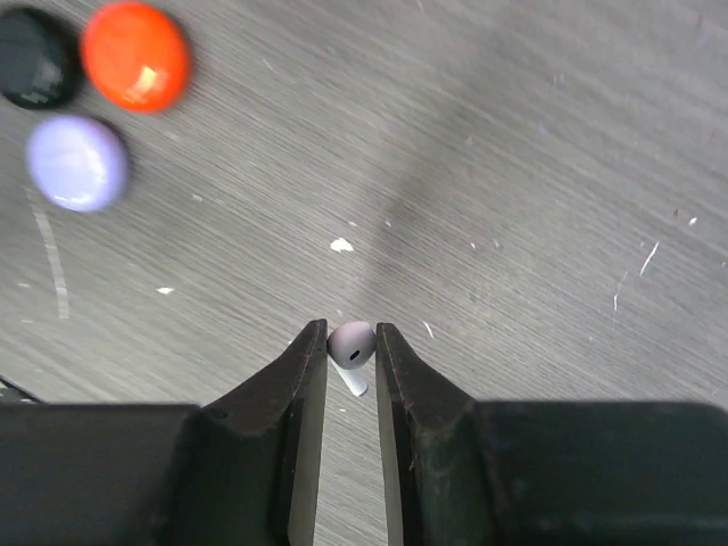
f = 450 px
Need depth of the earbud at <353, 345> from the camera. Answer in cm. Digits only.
14.5
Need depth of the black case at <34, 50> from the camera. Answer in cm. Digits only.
21.2
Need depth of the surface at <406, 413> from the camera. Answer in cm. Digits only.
7.5
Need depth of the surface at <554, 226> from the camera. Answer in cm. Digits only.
22.0
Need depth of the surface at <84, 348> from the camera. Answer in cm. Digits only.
27.2
